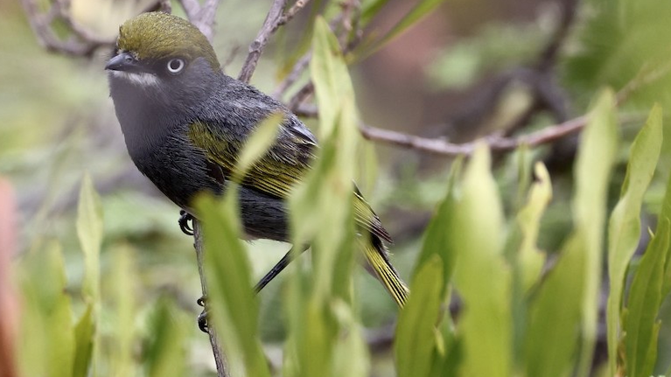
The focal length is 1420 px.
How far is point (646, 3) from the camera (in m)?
0.42
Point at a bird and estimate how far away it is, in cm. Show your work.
Pixel: (213, 137)
Edge pixels: (118, 46), (404, 301)
Apparent span = √((404 − 118)² + (301 − 46)²) = 383 px
Physical span ≈ 9.8 cm
Depth = focal length × physical span / apparent span = 1420 × 9.8 / 383 = 36.3 cm
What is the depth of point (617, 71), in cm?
43.2
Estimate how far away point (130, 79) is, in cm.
36.0
